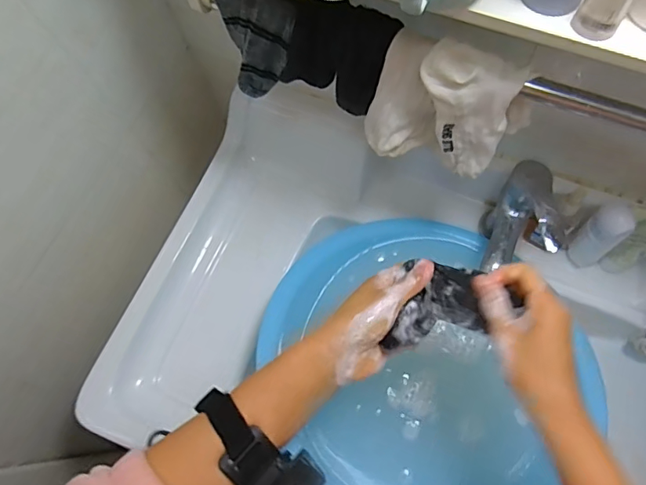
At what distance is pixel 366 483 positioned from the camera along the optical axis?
1.813 ft

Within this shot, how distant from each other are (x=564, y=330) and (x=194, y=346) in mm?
451

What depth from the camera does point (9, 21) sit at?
43.3 cm

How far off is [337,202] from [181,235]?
0.215 m

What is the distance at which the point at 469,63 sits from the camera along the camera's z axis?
0.356 meters

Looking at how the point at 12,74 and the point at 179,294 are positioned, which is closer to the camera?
the point at 12,74

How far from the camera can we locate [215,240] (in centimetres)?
66.3

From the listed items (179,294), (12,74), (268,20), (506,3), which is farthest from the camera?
(179,294)

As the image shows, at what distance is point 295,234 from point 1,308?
347mm

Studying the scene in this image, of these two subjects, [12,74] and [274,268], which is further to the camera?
[274,268]

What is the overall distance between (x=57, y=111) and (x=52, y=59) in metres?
0.056

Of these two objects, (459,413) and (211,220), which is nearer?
(459,413)

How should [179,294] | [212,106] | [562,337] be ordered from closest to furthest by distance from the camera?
1. [562,337]
2. [179,294]
3. [212,106]

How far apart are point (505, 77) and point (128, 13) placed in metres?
0.441

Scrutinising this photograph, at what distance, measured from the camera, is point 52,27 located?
47.5 cm

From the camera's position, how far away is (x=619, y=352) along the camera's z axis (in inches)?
24.82

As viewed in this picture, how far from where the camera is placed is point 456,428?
0.573 m

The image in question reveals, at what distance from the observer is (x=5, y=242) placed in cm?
54.1

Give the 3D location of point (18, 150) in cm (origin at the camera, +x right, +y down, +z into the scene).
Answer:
(-30.4, -9.5, 50.2)

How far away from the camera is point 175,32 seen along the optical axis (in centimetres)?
63.2

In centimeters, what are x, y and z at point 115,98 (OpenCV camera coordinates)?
(-25.2, -17.8, 59.8)

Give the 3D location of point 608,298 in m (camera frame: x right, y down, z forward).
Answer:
(0.381, 0.073, 0.622)

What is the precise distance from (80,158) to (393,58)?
405 mm
